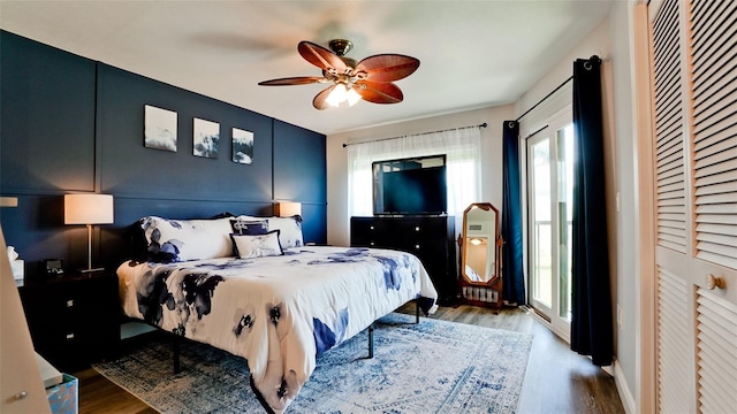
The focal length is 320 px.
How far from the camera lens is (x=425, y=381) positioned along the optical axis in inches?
82.6

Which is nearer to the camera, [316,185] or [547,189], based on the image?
[547,189]

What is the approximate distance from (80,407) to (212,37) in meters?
2.55

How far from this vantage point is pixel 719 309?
91 centimetres

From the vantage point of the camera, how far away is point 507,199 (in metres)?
3.71

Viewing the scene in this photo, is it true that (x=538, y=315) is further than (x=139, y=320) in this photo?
Yes

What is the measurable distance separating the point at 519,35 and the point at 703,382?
2317 millimetres

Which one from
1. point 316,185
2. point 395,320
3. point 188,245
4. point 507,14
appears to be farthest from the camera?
point 316,185

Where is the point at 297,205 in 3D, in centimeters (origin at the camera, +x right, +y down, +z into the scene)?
(-98, -2, 438)

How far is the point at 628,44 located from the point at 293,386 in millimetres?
2530

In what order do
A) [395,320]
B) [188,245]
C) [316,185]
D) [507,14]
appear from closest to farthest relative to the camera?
[507,14], [188,245], [395,320], [316,185]

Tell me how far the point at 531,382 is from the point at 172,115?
390 centimetres

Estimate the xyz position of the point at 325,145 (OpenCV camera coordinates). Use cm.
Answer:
(-73, -104, 533)

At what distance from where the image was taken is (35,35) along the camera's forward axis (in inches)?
91.7

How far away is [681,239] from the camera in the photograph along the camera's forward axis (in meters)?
1.19

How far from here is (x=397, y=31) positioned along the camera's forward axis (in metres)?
2.32

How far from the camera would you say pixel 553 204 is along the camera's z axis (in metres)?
3.01

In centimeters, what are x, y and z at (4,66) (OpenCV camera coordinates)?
(-261, -101, 226)

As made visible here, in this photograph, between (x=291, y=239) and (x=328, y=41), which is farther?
(x=291, y=239)

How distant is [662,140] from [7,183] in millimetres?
3965

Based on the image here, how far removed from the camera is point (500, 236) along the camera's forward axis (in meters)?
3.82

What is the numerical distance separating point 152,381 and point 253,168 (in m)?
2.58

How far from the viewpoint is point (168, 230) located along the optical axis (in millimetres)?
2719
